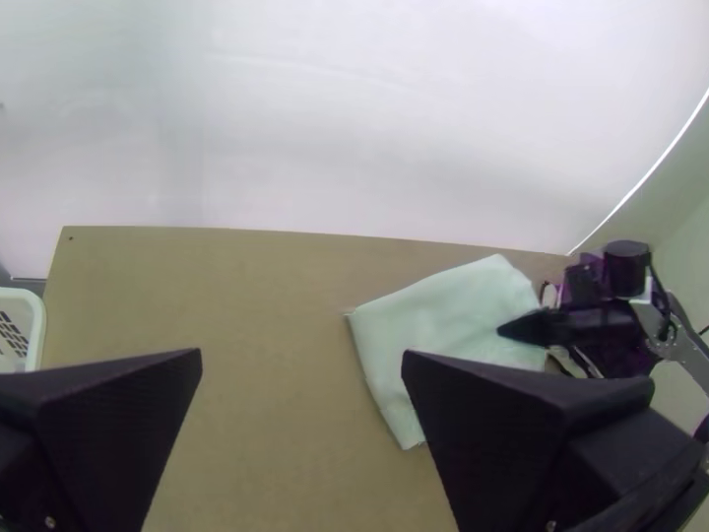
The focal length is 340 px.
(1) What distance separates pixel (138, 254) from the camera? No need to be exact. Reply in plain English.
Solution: Maybe 43 cm.
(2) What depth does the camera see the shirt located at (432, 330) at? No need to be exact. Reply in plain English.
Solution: The camera is 45 cm from the shirt located at (432, 330).
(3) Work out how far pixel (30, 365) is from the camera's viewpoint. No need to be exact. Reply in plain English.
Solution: Pixel (30, 365) sits about 27 cm away.
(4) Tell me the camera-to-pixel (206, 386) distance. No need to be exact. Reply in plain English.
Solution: 37 cm from the camera.
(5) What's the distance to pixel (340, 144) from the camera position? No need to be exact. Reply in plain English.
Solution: It's roughly 61 cm from the lens.
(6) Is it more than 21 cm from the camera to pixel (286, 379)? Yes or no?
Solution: Yes
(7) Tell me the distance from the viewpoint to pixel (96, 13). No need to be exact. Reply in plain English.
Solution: The depth is 27 cm.
